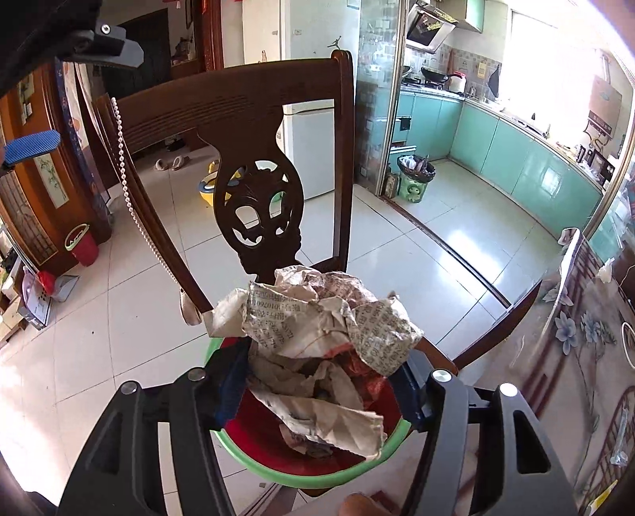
farther from camera (the wooden chair at (238, 107) vs the green bin at (415, 179)): the green bin
pixel (148, 376) camera distance: 31.7 inches
proximity winner pixel (364, 197) vs pixel (345, 360): pixel (345, 360)
which farther pixel (311, 474) vs pixel (522, 326): pixel (522, 326)
pixel (330, 77) depth estimate: 12.6 inches
